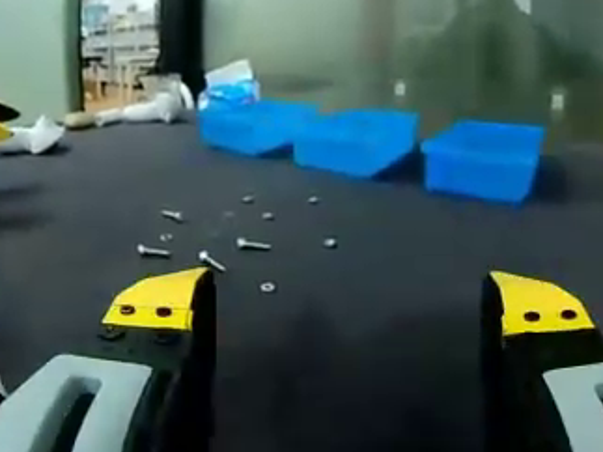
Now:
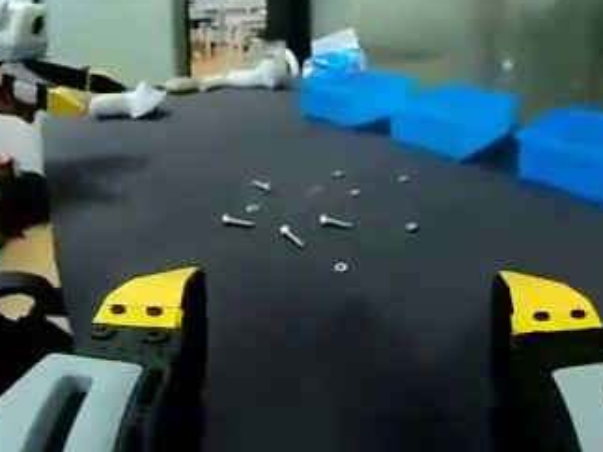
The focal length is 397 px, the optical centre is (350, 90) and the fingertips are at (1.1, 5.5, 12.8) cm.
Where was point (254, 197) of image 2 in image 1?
[167, 226]
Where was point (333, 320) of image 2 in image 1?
[288, 334]
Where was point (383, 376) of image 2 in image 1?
[343, 387]
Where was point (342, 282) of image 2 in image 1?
[274, 301]
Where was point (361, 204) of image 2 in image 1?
[275, 226]
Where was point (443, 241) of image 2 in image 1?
[366, 253]
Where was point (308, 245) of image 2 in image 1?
[230, 269]
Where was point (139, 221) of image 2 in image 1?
[54, 258]
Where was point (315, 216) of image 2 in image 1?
[232, 240]
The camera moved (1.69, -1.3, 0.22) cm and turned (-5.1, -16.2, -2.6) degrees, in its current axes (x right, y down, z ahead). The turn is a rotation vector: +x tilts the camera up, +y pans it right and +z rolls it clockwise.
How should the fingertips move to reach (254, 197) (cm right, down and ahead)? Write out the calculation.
Same point in image 1: (167, 226)
Lens distortion: too large to triangulate
Estimated depth ≈ 35.4 cm
Right of the camera ≈ -8.9 cm
Down from the camera ≈ 9.9 cm
From the fingertips = (right, down, depth) - fingertips = (-8.9, 9.9, 35.4) - (1.1, 5.5, 12.8) = (-10.0, 4.4, 22.6) cm
Would closing now pinch that exact spot? no
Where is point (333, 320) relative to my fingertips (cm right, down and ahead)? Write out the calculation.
Same point in image 1: (288, 334)
Lens distortion: too large to triangulate
Estimated depth ≈ 20.2 cm
Right of the camera ≈ -1.0 cm
Down from the camera ≈ 13.3 cm
From the fingertips = (right, down, depth) - fingertips = (-1.0, 13.3, 20.2) - (1.1, 5.5, 12.8) = (-2.1, 7.8, 7.4) cm
Would closing now pinch that exact spot? no
